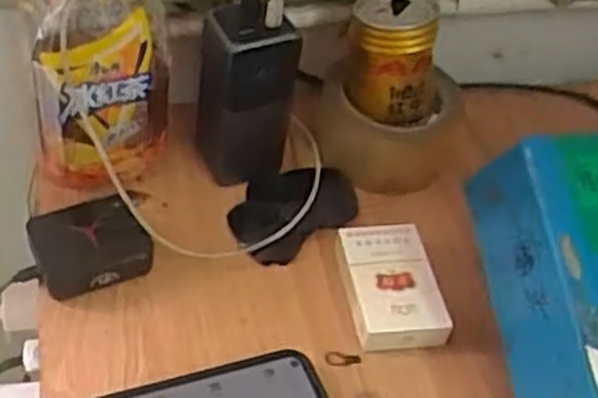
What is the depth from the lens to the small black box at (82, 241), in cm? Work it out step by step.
Edges: (35, 268), (147, 233)
Physical size parallel to the image plane ≈ 7.9 cm
Apparent size = √((147 - 35)² + (268 - 233)²) = 117 px
Focal length ≈ 860 px
Depth = focal length × physical size / apparent size = 860 × 7.9 / 117 = 58.1 cm
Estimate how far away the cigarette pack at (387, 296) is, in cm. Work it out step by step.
Edges: (377, 225), (411, 349)
Physical size parallel to the image plane ≈ 8.6 cm
Apparent size = √((411 - 377)² + (349 - 225)²) = 129 px
Depth = focal length × physical size / apparent size = 860 × 8.6 / 129 = 57.3 cm
